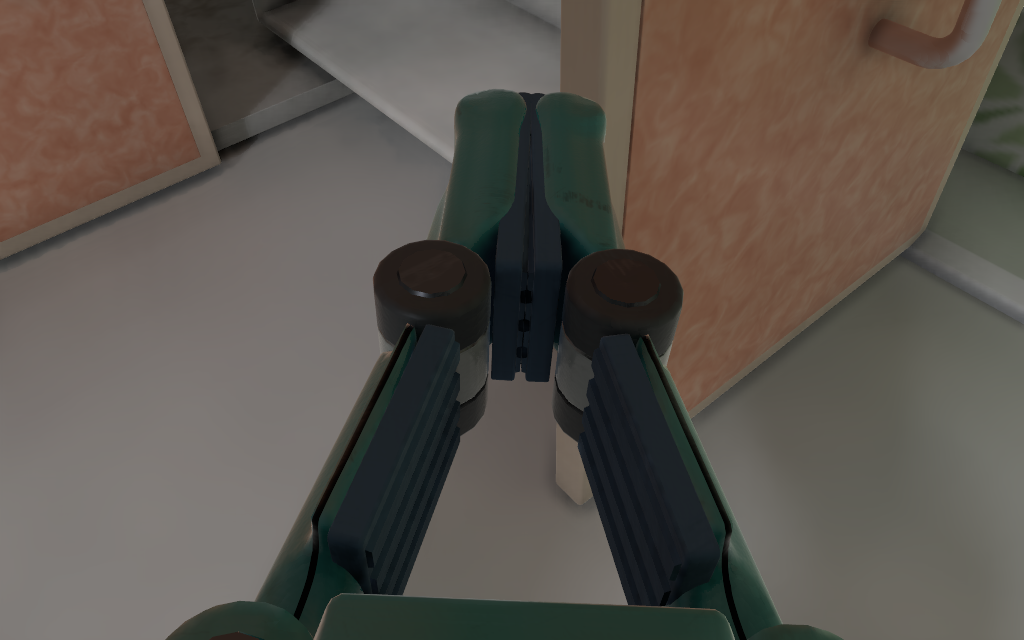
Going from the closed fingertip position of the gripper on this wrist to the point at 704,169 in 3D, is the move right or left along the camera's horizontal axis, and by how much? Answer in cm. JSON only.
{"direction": "right", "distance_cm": 5.9}

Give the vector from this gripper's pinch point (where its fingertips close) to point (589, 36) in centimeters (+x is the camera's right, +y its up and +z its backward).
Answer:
(1.7, 4.9, -6.4)

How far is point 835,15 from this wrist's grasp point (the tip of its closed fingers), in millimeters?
177

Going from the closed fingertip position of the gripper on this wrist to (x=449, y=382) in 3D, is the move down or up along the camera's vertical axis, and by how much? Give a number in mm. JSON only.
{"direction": "down", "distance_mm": 28}

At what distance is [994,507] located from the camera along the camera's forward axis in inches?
13.99

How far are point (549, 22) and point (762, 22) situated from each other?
1.221 ft

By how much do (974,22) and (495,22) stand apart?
15.18 inches

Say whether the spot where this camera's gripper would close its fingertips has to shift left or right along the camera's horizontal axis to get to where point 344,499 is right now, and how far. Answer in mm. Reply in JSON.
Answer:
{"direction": "left", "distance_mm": 19}

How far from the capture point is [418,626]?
0.203 ft

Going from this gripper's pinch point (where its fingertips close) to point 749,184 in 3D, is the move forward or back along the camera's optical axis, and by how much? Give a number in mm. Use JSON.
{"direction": "forward", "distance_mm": 150}

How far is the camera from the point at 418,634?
0.061 m

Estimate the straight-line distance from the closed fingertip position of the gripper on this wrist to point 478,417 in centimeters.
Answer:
4.0

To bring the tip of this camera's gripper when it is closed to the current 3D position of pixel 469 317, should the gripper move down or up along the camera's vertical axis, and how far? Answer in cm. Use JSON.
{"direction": "down", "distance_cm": 2.0}

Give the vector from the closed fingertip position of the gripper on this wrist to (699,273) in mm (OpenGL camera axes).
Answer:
(67, -3, -164)

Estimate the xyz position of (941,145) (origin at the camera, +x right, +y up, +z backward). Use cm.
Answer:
(21.0, 8.5, -39.6)

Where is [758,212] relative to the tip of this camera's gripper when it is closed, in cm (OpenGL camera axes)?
(9.0, 2.0, -16.8)

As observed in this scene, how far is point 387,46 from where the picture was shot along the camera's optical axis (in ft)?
1.853

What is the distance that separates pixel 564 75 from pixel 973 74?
256 millimetres

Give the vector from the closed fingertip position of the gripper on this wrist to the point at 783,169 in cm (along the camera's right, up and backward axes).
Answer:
(9.7, 3.5, -16.1)

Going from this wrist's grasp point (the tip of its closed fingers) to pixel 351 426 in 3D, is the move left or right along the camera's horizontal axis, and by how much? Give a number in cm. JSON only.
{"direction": "left", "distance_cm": 2.1}
